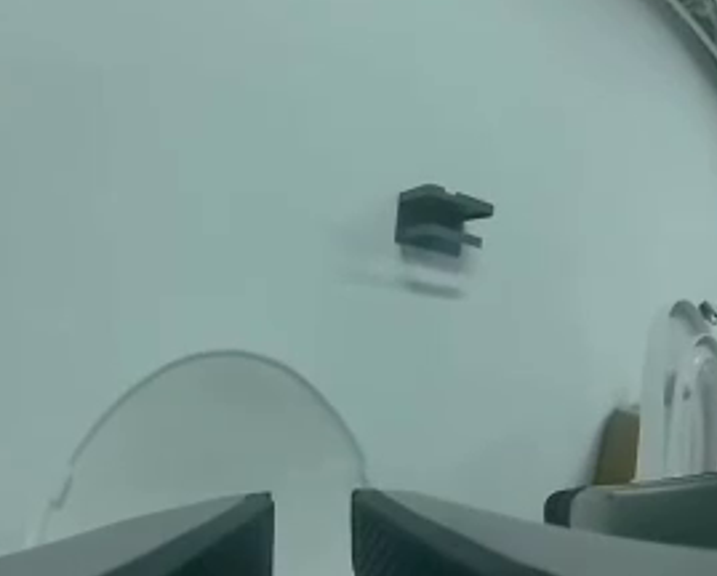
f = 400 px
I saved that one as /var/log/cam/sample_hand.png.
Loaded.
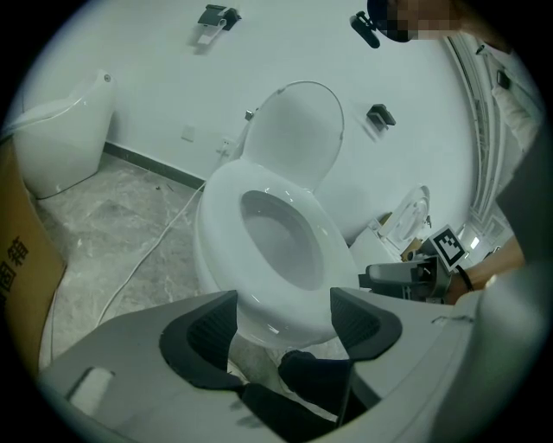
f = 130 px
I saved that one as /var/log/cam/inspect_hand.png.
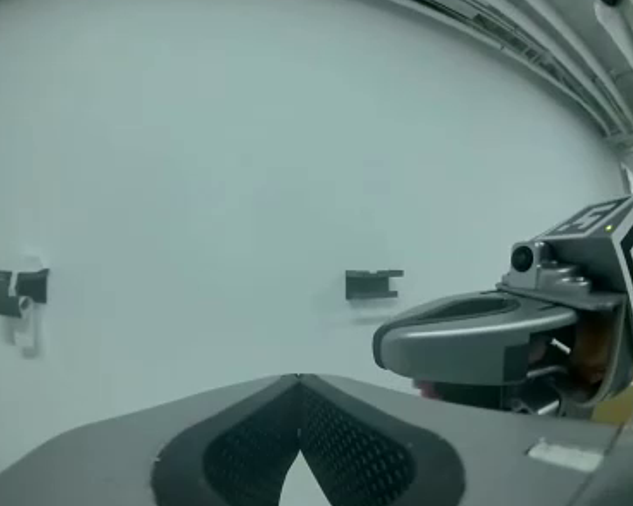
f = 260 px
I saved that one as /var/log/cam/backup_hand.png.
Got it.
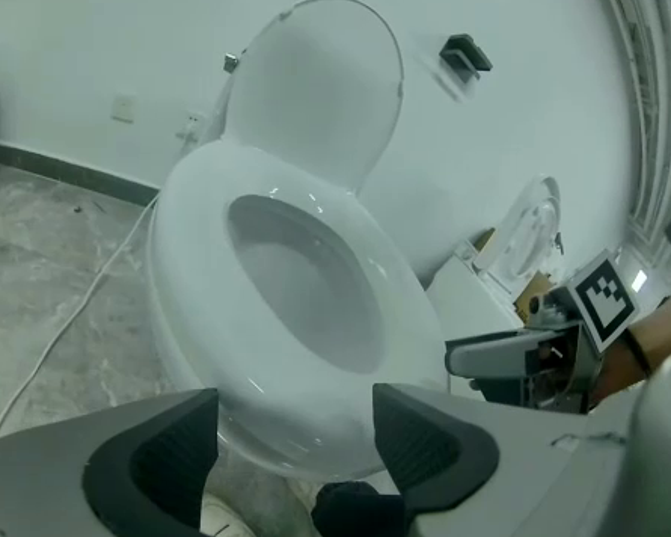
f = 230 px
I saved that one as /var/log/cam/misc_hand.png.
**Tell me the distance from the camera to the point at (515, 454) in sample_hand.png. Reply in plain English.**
The distance from the camera to the point at (515, 454) in sample_hand.png is 0.935 m.

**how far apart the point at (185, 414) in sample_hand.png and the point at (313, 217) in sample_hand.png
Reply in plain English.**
The point at (185, 414) in sample_hand.png and the point at (313, 217) in sample_hand.png are 0.434 m apart.

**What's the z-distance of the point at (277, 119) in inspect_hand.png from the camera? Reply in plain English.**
The estimated depth of the point at (277, 119) in inspect_hand.png from the camera is 0.380 m.

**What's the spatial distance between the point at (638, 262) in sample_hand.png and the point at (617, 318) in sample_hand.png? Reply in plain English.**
The real-world distance between the point at (638, 262) in sample_hand.png and the point at (617, 318) in sample_hand.png is approximately 0.240 m.

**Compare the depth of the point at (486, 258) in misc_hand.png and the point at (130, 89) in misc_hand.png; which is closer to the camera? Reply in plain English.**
Looking at the point at (486, 258) in misc_hand.png and the point at (130, 89) in misc_hand.png, the camera sits closer to the point at (130, 89) in misc_hand.png.

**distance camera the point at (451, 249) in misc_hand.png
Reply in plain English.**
Measured from the camera, the point at (451, 249) in misc_hand.png is 1.262 m away.

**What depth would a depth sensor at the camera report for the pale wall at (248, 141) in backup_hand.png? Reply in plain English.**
The pale wall at (248, 141) in backup_hand.png appears at a camera distance of 0.779 m.

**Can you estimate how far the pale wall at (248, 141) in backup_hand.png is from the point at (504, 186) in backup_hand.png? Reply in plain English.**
The segment joining the point at (504, 186) in backup_hand.png and the pale wall at (248, 141) in backup_hand.png has a length of 1.269 m.

